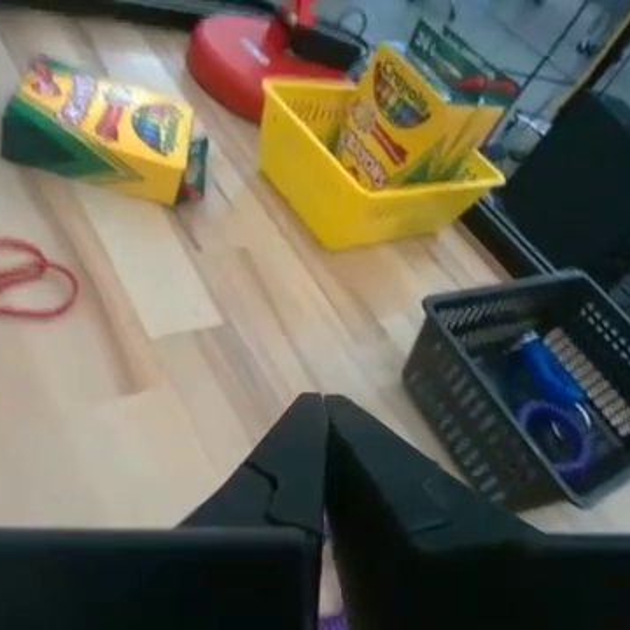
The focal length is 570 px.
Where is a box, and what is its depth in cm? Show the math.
Pixel: (93, 130)
Edge pixels: (9, 103), (205, 158)
Size in pixels = √((205 - 9)² + (158 - 103)²) = 204 px
Physical size ≈ 11.2 cm
Depth = focal length · physical size / size in pixels = 570 · 11.2 / 204 = 31.3 cm
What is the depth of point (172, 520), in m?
0.214
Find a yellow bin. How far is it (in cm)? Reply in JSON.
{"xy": [354, 216], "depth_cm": 33.5}
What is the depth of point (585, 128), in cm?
222.0
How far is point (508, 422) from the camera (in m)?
0.244
